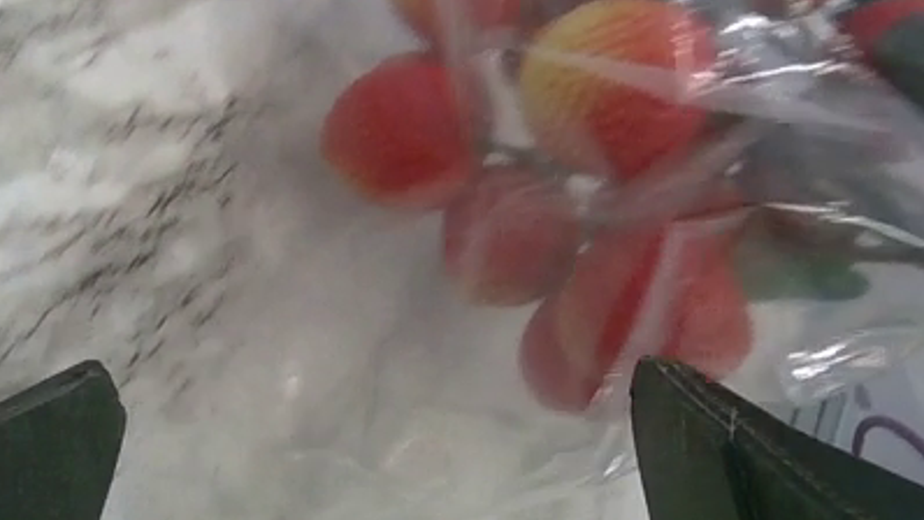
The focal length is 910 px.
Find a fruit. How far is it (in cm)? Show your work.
Position in the image: (607, 77)
Edges: (524, 64), (682, 99)
Apparent span = sqrt((682 - 524)^2 + (99 - 64)^2) = 162 px
Actual span: about 3.3 cm
Depth = focal length * actual span / apparent span = 910 * 3.3 / 162 = 18.5 cm
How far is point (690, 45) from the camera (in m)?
0.184
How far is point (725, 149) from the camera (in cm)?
18.7
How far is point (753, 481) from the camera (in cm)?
9.7
